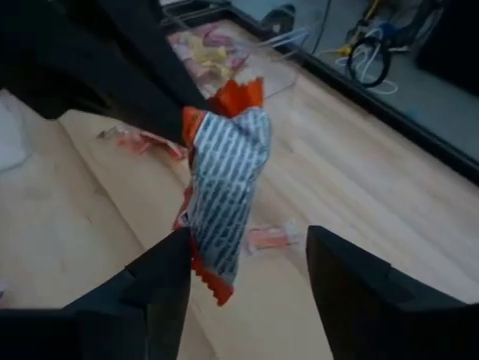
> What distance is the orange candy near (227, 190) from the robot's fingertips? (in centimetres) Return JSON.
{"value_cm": 2.6}
